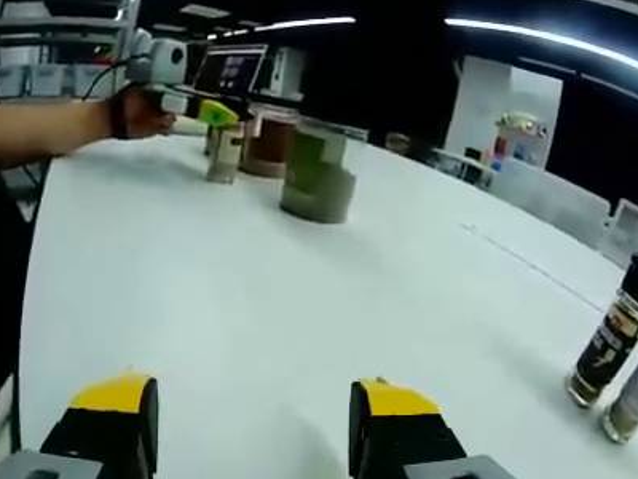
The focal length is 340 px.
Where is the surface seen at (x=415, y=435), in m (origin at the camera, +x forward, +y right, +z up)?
(0.077, 0.028, -0.052)

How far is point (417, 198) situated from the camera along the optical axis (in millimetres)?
623

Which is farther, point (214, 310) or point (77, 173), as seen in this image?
point (77, 173)

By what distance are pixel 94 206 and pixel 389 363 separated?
28.3cm

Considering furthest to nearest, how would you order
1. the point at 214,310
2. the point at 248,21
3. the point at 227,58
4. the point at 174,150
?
the point at 248,21 → the point at 227,58 → the point at 174,150 → the point at 214,310

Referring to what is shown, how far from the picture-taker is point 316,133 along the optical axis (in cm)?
33.6

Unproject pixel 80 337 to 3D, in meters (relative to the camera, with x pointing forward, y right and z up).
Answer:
(0.133, -0.117, -0.052)

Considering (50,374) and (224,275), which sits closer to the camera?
(50,374)

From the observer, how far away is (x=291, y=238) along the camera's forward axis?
1.032 ft

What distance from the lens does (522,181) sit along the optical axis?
1.004m

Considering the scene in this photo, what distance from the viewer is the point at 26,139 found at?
0.300 metres

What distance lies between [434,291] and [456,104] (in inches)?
211.78

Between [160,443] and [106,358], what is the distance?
0.174ft

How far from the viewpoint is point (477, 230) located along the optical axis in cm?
53.5

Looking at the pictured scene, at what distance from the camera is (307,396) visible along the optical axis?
0.494 ft

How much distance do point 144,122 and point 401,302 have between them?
0.391 metres

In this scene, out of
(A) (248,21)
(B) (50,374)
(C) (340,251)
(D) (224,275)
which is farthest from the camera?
(A) (248,21)

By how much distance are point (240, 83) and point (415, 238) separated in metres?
0.680

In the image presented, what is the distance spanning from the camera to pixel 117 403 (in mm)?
77

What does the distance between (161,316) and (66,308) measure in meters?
0.057

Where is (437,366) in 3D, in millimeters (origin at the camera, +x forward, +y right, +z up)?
(194, 78, -79)

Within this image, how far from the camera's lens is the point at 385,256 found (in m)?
0.332

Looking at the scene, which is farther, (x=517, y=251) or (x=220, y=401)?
(x=517, y=251)
